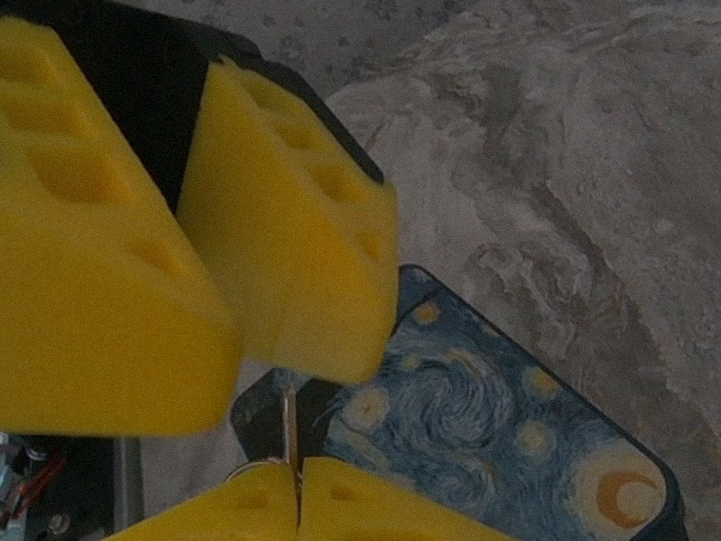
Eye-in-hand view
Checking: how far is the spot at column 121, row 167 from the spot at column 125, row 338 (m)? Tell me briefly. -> Roughly 0.023 m in a straight line.
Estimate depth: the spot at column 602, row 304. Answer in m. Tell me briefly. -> I'd estimate 0.378 m.
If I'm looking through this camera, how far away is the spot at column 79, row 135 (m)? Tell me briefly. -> It's about 0.083 m away.
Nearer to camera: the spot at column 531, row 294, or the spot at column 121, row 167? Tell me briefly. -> It's the spot at column 121, row 167.
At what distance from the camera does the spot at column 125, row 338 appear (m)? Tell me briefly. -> Around 0.069 m.
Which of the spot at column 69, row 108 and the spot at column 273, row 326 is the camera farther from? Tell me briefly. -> My answer is the spot at column 273, row 326.
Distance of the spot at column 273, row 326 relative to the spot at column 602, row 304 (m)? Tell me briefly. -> It comes to 0.306 m.
